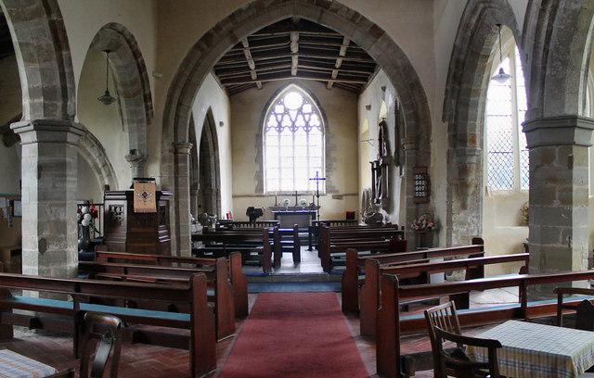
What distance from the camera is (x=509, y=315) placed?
3.81m

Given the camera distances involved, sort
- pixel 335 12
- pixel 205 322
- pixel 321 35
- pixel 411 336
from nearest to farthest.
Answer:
pixel 205 322
pixel 411 336
pixel 335 12
pixel 321 35

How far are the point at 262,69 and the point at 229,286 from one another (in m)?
10.5

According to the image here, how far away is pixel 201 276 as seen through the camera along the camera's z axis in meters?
3.70

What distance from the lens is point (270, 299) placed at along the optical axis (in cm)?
639

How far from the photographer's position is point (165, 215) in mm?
8078

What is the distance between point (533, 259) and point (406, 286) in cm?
233

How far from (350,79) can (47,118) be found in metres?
12.1

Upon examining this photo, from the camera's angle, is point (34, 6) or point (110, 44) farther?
point (110, 44)

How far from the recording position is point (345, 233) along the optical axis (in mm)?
9078

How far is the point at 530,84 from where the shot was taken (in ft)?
16.9

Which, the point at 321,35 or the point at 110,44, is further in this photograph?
the point at 321,35

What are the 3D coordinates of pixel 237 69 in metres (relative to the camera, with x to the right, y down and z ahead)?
(-1.90, -3.81, 14.44)

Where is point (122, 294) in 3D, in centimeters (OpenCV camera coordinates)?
(-148, 90, 388)

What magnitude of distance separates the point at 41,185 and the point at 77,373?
250cm

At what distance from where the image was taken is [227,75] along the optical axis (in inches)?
584

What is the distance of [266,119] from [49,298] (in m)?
13.5

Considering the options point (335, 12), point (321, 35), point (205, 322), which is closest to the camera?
point (205, 322)

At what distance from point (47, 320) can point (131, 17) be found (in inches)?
221

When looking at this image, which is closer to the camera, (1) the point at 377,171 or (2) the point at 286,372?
(2) the point at 286,372

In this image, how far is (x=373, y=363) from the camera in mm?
3869

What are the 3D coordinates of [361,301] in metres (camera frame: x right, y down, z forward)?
(0.67, 1.16, 4.69)

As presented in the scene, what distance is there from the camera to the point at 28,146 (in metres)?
5.27
